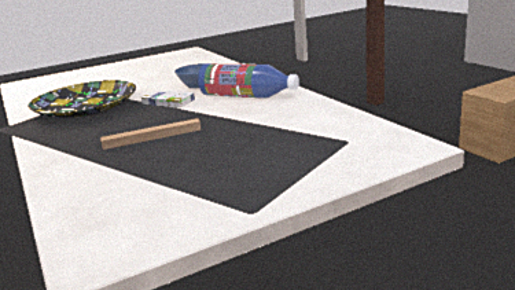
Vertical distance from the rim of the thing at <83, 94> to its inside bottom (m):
0.021
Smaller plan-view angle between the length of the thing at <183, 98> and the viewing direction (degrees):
59
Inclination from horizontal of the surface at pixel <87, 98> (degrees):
2
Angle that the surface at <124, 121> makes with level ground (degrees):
0
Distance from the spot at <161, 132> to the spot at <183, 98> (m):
0.171
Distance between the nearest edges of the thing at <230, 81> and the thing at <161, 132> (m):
0.148
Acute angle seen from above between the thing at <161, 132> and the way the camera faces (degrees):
74
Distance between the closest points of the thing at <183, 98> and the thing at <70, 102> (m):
0.020
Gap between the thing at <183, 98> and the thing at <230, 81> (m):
0.014
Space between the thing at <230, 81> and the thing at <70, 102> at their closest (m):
0.144
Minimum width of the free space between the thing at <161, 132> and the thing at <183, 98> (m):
0.128
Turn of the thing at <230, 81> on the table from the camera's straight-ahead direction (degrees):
64
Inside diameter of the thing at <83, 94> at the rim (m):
0.222
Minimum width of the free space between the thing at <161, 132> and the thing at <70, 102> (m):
0.155
